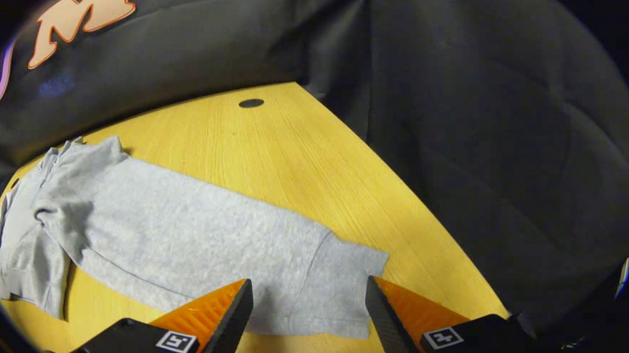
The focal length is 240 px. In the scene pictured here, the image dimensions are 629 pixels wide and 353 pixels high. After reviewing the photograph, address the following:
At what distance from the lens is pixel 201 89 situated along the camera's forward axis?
55.8 cm

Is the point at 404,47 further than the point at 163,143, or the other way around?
the point at 404,47

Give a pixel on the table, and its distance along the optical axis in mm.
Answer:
(278, 145), 361 mm

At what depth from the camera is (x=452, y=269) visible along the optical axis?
182 mm

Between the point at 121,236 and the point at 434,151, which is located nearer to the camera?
the point at 121,236

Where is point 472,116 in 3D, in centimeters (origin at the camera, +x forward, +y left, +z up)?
(48.5, -41.4, 18.5)

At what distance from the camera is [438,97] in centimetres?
55.3

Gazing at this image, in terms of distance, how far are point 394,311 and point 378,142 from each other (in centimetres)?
80.3

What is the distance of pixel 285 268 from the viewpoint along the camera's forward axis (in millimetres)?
187

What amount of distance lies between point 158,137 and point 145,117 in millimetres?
190

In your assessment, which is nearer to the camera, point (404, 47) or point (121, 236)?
point (121, 236)

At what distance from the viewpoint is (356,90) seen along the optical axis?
78.9 centimetres

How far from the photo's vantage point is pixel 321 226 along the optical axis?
0.731 ft

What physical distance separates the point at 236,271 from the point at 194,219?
8.7 cm

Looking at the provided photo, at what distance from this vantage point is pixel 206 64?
0.514 meters

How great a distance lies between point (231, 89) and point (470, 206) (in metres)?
0.808

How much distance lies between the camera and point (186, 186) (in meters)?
0.263

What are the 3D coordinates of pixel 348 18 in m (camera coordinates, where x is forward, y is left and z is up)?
(0.586, -0.115, 0.596)
